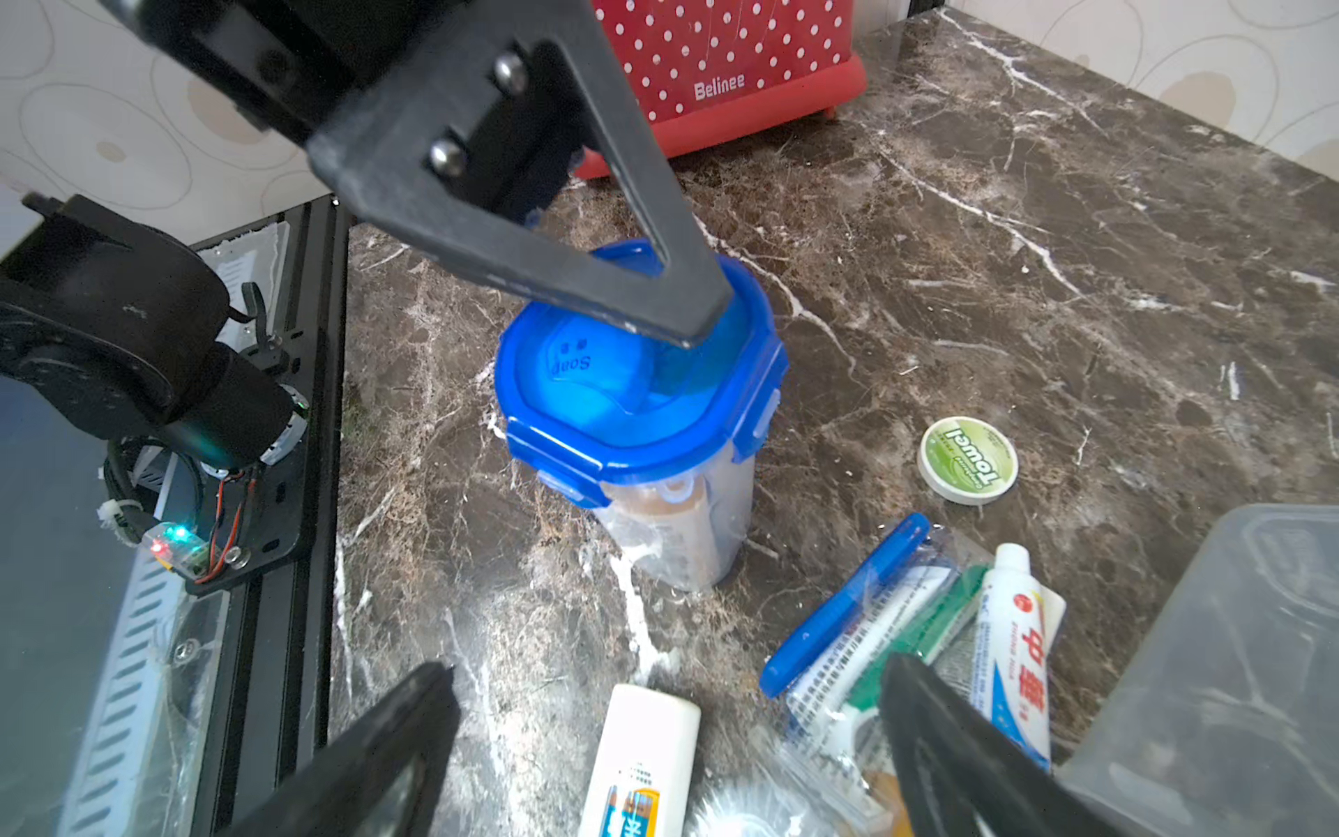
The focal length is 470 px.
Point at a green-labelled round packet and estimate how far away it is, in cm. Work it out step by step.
Pixel: (969, 457)
Endpoints: (958, 502), (978, 420)
Size in pixels = √((978 − 958)² + (502 − 420)²) = 84 px
Physical size ≈ 4.7 cm
Depth = focal length × physical size ÷ size in pixels = 470 × 4.7 ÷ 84 = 26.3 cm
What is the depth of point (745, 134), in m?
0.417
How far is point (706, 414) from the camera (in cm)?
12.8
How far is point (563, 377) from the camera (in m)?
0.140
